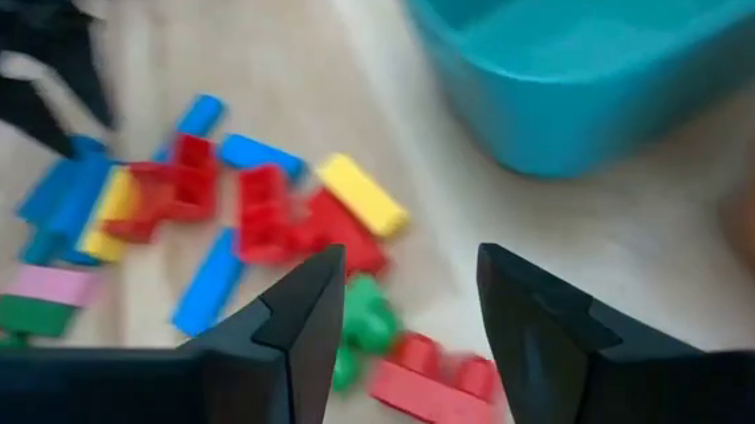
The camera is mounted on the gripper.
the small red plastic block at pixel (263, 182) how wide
Best guess: 0.034m.
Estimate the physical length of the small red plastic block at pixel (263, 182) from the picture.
I'd put the small red plastic block at pixel (263, 182) at 0.066m.
